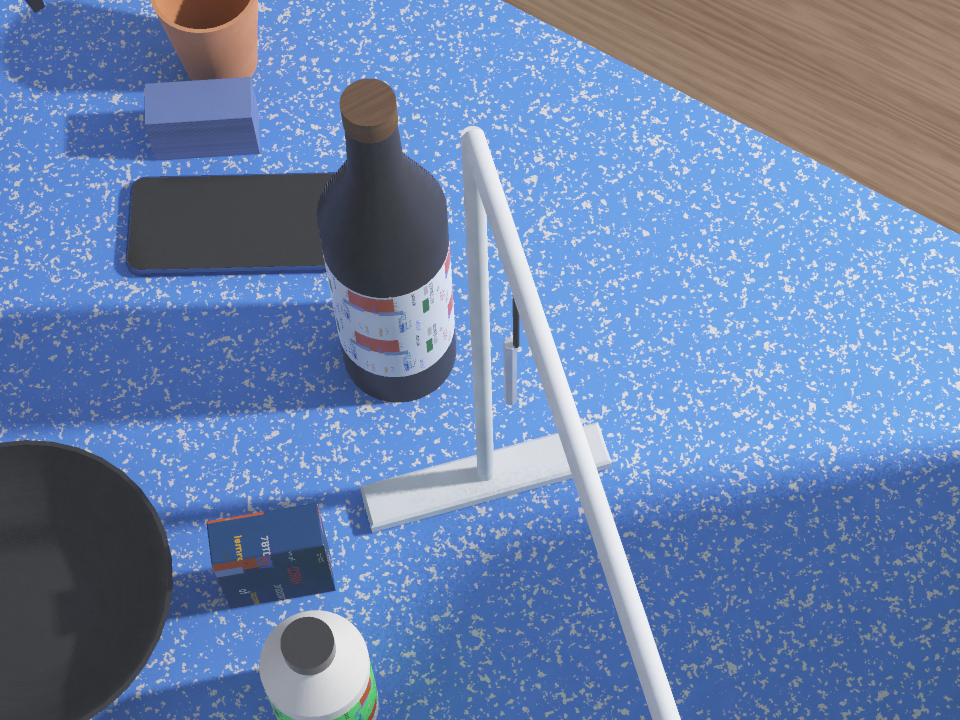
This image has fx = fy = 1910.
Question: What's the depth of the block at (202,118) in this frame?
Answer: 1.31 m.

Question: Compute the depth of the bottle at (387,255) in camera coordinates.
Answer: 1.09 m.

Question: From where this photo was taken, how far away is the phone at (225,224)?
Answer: 1.31 m.

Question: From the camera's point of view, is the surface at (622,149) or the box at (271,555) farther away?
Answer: The surface at (622,149).

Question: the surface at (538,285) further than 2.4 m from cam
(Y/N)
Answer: N.

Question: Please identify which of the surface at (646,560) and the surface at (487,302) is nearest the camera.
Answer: The surface at (487,302).

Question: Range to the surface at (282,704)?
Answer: 1.08 m.

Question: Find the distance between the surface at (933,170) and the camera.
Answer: 2.27 m.

